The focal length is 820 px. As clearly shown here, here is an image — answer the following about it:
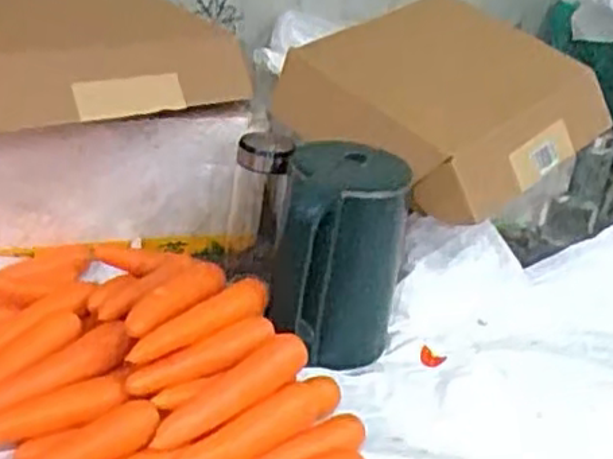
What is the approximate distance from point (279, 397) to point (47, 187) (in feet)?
1.325

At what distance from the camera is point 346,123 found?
1.076m

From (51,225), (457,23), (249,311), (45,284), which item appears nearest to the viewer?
(249,311)

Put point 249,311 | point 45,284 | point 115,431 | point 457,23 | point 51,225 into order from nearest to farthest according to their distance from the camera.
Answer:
point 115,431 < point 249,311 < point 45,284 < point 51,225 < point 457,23

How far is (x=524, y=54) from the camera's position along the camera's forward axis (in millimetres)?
1095

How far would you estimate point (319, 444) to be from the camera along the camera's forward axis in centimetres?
75.6

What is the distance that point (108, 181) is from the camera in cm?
99.3

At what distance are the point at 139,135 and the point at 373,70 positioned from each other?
0.311 metres

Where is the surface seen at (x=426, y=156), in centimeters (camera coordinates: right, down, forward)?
(15.0, -9.3, 104.8)

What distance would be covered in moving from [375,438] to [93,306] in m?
0.306

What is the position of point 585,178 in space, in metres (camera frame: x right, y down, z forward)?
(0.416, -0.079, 1.276)

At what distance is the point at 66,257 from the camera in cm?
96.5

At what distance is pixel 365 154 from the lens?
901mm

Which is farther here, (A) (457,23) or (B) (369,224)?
(A) (457,23)

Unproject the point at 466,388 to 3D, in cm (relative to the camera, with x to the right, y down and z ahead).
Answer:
(16.6, 16.5, 90.1)

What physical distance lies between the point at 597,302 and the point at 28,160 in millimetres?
732

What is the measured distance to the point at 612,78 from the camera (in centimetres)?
137.5

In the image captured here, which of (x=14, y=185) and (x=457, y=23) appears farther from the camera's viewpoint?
(x=457, y=23)

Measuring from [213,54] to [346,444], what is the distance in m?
0.487

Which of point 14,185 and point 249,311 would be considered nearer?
point 249,311

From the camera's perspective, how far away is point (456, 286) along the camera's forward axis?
40.90 inches

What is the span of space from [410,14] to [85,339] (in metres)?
0.606

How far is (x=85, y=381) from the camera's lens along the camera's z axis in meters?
0.751
